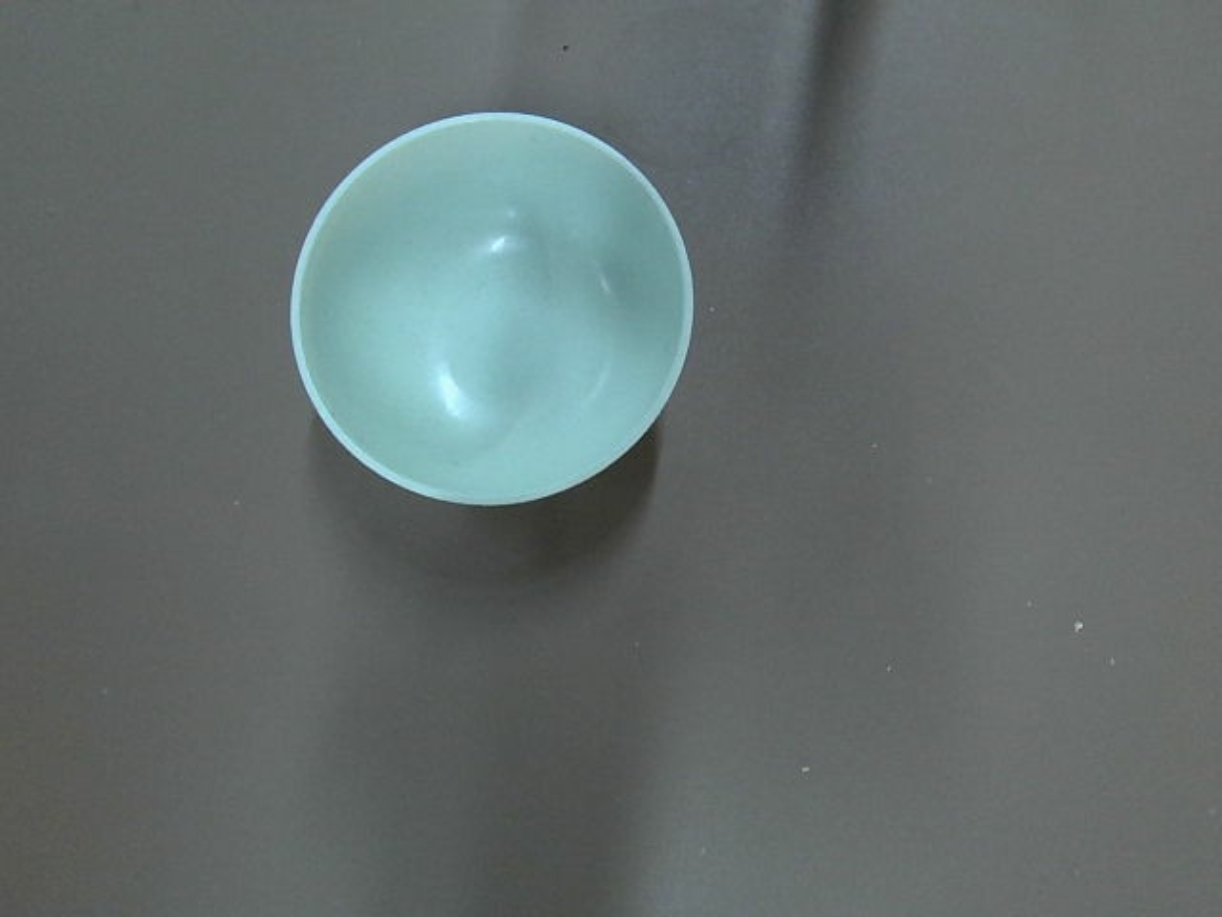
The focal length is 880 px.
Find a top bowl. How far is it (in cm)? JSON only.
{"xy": [493, 276], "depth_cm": 35.1}
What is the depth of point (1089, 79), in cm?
35.6
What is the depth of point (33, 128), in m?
0.37
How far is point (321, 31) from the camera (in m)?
0.37
